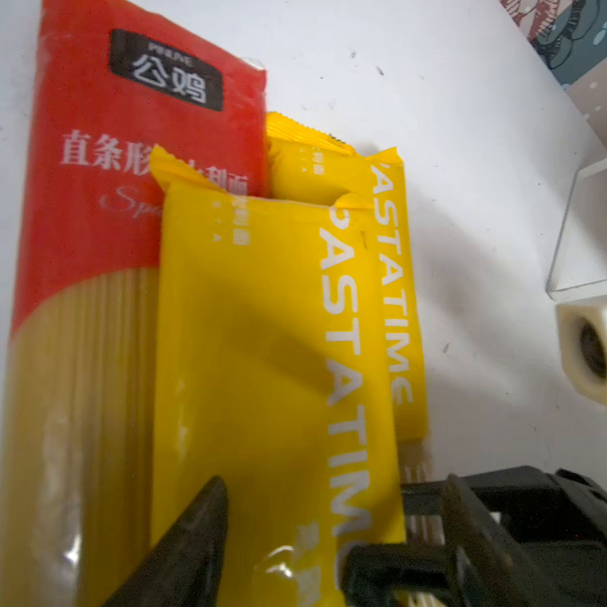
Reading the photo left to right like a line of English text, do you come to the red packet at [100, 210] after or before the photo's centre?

Before

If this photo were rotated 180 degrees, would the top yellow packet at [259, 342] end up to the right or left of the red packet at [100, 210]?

Left

